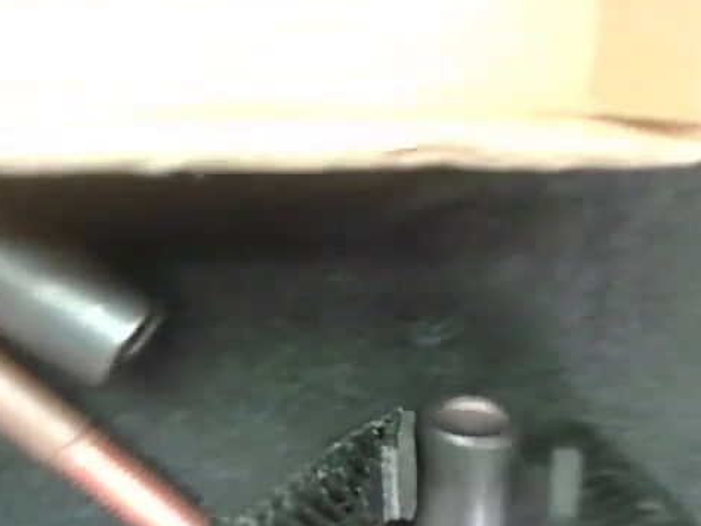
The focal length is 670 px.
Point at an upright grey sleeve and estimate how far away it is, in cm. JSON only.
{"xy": [463, 503], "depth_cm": 11.2}
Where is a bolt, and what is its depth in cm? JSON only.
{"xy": [87, 455], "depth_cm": 11.5}
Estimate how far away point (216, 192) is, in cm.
11.0
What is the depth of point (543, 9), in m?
0.10
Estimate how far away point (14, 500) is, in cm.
13.2
